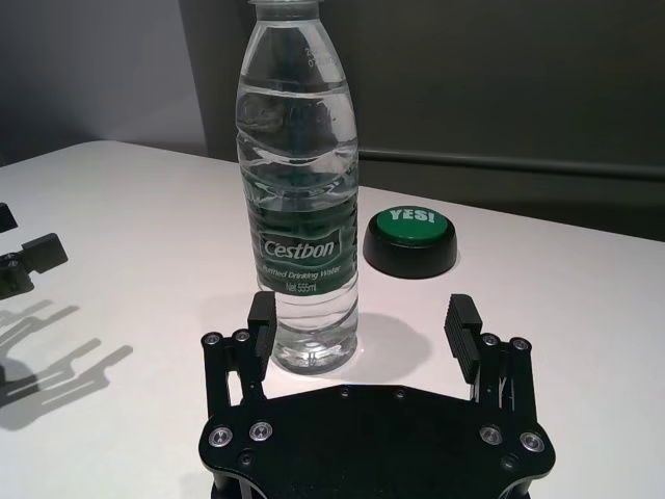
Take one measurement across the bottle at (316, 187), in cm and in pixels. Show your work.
True span: about 6.0 cm
Edge pixels: (243, 187), (357, 187)
Apparent span = 357 - 243 = 114 px
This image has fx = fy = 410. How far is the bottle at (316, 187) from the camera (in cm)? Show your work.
Distance from the camera = focal length * true span / apparent span = 410 * 6.0 / 114 = 21.6 cm
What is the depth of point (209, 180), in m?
0.575
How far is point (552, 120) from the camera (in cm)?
80.3
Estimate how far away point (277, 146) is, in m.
0.190
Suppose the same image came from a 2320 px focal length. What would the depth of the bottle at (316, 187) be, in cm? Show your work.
Distance from the camera = focal length * true span / apparent span = 2320 * 6.0 / 114 = 122.1 cm
